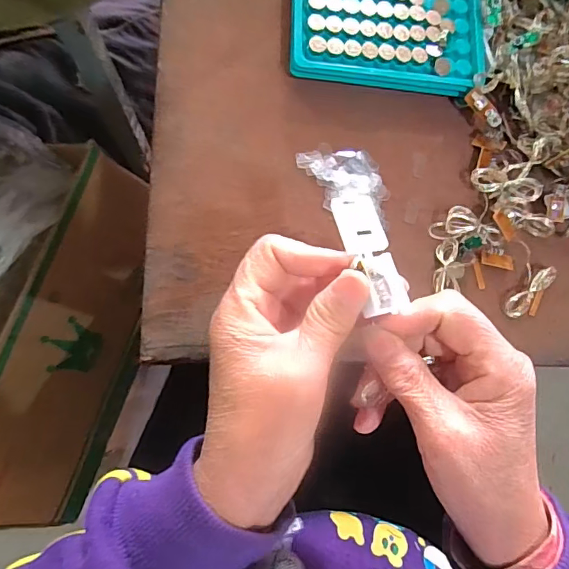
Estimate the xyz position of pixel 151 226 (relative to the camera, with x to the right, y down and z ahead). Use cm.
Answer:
(-8.1, -3.5, 30.5)

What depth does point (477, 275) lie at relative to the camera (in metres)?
0.312

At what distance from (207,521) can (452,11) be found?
36.1 centimetres

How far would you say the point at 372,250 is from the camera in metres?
0.208

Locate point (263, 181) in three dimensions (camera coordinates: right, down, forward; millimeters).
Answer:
(-12, -66, 316)

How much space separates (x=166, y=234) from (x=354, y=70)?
0.166m

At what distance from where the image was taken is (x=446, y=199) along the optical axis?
324mm

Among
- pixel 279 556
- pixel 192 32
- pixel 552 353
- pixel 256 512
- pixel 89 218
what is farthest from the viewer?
pixel 89 218

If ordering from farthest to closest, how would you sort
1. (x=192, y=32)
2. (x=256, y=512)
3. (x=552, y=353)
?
(x=192, y=32) > (x=552, y=353) > (x=256, y=512)

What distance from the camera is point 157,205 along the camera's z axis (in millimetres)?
308

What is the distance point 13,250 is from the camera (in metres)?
0.439

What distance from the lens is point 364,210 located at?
0.715 ft

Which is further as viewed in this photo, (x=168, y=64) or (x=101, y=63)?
(x=101, y=63)

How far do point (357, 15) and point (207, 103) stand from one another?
0.116 m

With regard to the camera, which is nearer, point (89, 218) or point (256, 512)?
point (256, 512)

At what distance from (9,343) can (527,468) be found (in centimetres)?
49.6

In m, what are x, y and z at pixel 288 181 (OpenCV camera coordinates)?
(0.004, -0.067, 0.318)

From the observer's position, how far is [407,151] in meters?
0.329

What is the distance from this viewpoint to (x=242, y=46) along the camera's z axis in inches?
13.33

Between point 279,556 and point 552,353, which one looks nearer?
point 279,556

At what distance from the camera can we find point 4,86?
27.99 inches

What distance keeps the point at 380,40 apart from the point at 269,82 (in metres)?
0.079

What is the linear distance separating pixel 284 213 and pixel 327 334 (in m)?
0.134
